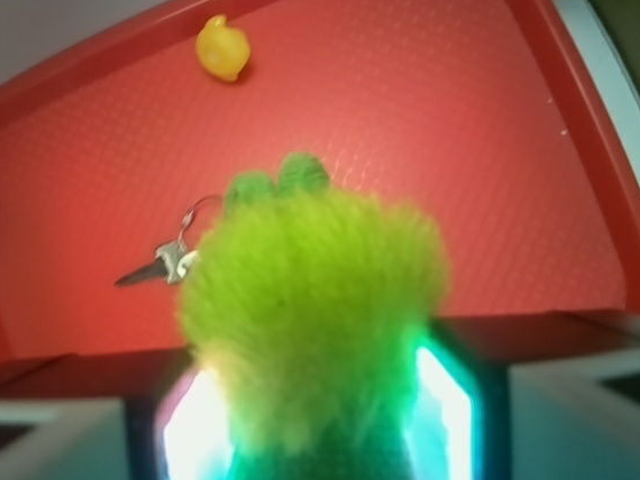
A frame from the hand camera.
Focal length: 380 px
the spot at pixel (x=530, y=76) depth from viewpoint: 22 centimetres
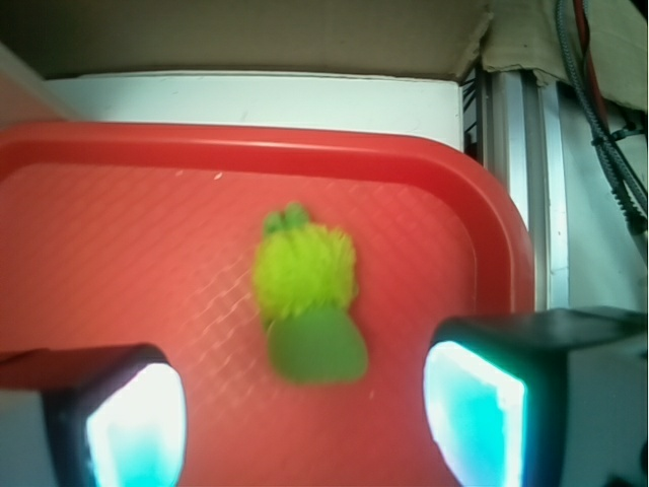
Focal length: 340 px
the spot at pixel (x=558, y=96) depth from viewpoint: 16 centimetres
